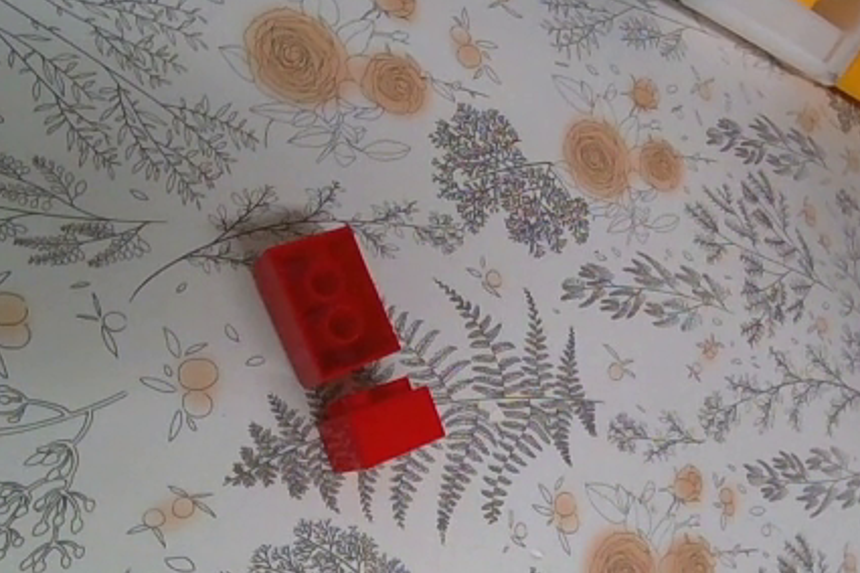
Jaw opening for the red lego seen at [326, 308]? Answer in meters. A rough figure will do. Roughly 0.04m
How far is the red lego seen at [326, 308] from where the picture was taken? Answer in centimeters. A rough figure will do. Roughly 27cm
